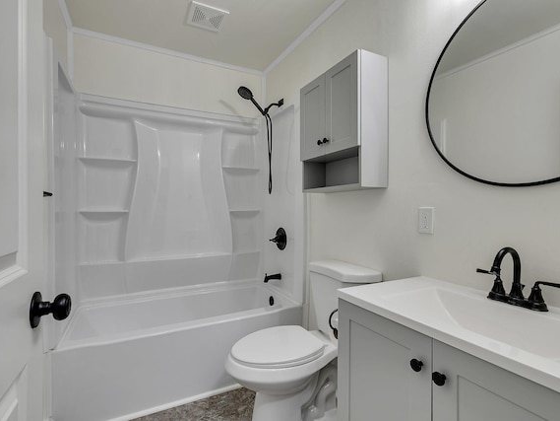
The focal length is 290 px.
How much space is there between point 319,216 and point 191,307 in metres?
1.38

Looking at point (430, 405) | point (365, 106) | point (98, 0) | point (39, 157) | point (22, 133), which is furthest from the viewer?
point (98, 0)

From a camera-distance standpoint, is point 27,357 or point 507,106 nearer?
point 27,357

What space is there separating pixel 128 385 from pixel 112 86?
2101 millimetres

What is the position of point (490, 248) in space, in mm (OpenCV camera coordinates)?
(767, 140, 1062)

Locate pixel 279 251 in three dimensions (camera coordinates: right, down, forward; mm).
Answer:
(-9, 365, 2568)

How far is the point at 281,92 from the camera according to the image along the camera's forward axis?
2479mm

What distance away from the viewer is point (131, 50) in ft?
7.57

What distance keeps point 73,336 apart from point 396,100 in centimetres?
232

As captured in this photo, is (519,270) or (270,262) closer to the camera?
(519,270)

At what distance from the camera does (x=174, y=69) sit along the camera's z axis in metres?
2.47

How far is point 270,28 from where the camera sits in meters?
2.10

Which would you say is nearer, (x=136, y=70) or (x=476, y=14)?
(x=476, y=14)

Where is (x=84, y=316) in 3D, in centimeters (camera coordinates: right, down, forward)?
(-141, 77, 209)

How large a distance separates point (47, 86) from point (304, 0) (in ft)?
4.98

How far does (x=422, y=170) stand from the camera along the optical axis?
1.31 metres

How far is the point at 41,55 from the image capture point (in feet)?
2.13

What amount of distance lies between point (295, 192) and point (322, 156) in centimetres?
61

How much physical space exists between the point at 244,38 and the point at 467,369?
240 centimetres

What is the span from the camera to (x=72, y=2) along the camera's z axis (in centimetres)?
184

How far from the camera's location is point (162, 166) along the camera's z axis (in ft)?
8.06

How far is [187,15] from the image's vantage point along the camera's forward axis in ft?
6.44

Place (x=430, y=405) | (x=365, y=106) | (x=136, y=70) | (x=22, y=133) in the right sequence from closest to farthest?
(x=22, y=133), (x=430, y=405), (x=365, y=106), (x=136, y=70)
